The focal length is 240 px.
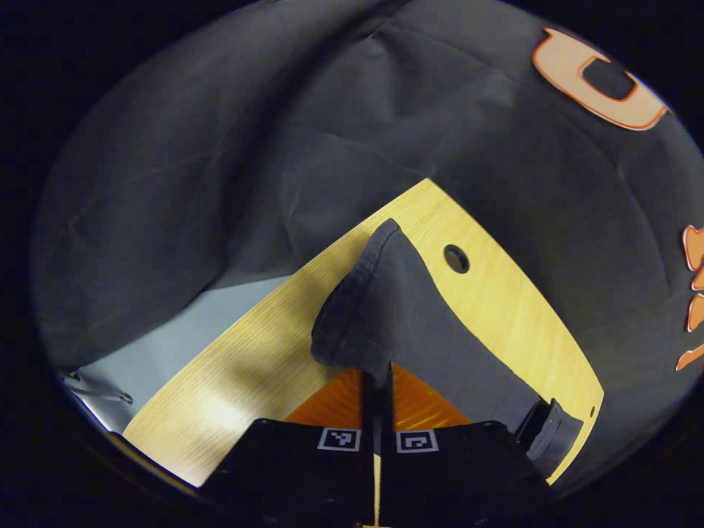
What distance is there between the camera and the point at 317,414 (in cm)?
7.7

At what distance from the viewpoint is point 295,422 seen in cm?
7.1

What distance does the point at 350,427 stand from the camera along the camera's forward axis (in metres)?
0.067

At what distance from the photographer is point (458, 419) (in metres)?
0.069

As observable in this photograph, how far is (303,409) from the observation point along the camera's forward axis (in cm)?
8.1
